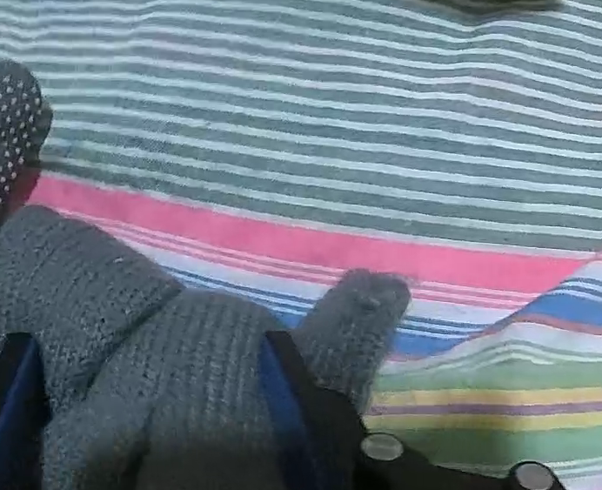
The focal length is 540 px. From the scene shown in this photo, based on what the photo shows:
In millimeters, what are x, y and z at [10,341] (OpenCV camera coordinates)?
(-56, 20, 92)

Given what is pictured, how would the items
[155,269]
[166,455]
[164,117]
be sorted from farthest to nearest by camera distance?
[164,117] > [155,269] > [166,455]

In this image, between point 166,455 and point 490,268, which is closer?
point 166,455

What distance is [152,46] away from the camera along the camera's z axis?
138 mm

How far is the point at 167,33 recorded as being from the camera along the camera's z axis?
139 millimetres

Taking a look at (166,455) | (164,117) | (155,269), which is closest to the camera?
(166,455)

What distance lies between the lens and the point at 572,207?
0.398 ft

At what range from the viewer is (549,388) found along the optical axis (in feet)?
0.324

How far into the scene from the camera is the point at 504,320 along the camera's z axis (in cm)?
11.4

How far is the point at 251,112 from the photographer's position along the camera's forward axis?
13.4 cm

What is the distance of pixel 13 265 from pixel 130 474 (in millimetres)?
51

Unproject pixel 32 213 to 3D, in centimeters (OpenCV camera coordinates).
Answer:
(-6.1, -0.7, 11.1)

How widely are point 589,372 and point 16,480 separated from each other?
0.113m

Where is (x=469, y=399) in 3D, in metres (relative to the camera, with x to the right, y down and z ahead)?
(0.035, 0.031, 0.102)

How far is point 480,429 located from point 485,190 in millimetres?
56

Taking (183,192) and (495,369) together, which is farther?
(183,192)

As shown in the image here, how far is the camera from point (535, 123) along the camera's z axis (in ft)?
0.420

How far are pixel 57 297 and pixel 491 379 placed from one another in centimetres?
9.0

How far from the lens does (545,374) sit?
10.0 centimetres

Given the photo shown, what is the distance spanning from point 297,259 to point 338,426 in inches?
2.05

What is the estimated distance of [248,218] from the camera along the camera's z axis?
0.134 metres

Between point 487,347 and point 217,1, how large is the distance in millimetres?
115
